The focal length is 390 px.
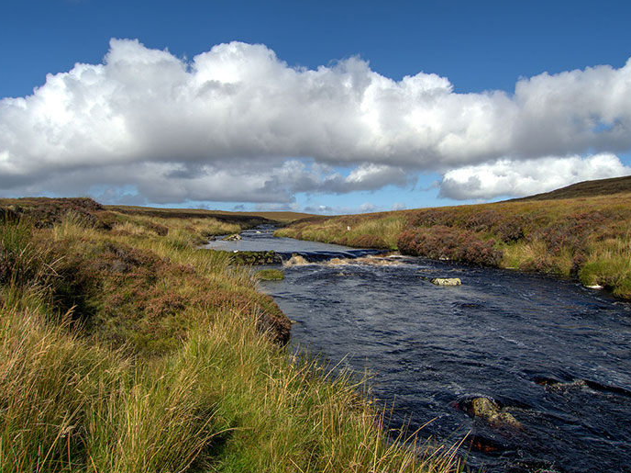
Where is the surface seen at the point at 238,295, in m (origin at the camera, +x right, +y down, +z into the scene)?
(-1.86, 1.41, 9.49)

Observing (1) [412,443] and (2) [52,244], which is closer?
(1) [412,443]

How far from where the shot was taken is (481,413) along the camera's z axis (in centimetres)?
641

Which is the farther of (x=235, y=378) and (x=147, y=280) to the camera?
(x=147, y=280)

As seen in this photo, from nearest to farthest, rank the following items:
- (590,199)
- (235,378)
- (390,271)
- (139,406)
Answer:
(139,406) < (235,378) < (390,271) < (590,199)

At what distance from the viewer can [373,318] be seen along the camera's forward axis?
12433 mm

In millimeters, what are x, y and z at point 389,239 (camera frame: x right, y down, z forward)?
(7067, 266, 37092)

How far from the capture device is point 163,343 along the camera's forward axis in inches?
285

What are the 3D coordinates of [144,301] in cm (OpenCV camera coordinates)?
(-362, 138, 841)

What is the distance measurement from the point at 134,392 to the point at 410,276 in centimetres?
1779

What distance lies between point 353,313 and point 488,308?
4738 mm

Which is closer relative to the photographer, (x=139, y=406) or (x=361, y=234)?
(x=139, y=406)

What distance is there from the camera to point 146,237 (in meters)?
17.0

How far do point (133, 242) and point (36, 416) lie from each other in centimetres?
1138

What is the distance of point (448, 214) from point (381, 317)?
27241 mm

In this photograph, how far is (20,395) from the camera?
11.2 feet

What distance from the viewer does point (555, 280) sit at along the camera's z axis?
18.3m

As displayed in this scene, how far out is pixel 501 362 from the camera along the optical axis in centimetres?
862

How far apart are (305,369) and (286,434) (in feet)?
6.81

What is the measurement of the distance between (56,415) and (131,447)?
0.89 m

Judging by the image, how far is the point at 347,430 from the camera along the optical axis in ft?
13.0

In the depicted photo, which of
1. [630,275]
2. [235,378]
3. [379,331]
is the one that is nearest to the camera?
[235,378]

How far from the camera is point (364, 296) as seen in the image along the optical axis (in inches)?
629
